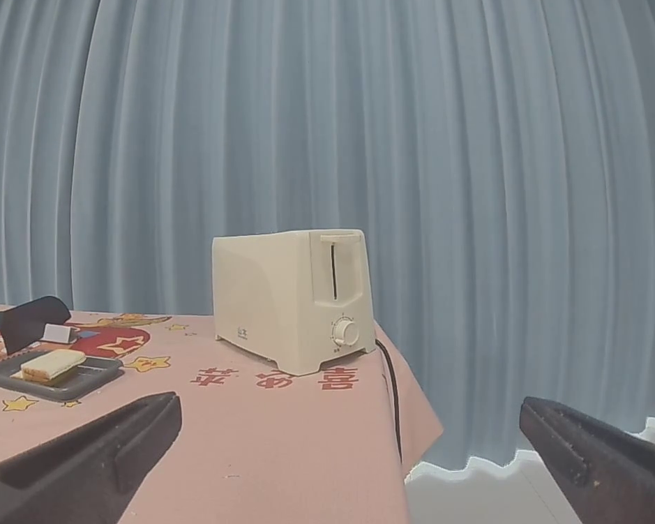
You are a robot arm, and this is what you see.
**Where along the depth axis is pixel (87,205), counting from the camera? I need it in centimetres. Digits only.**
125.0

**From this vantage point, how far off is pixel (285,154)? I need it in centimetres. Digits only.**
119.2

**I'd like the distance from the camera to pixel (274,201). I need it in centimetres. Digits only.**
119.8

**From this vantage point, how far off is pixel (105,188)? I need it in centimetres. Digits only.**
128.8

**Depth estimate for pixel (261,299), please. I need it in centimetres. Digits only.**
43.3

**Distance from camera: which is greater, pixel (125,65) or pixel (345,236)?**
pixel (125,65)

**Quick check: how far is pixel (105,188) from pixel (285,154)? I need it in centimetres. Digits only.**
74.0

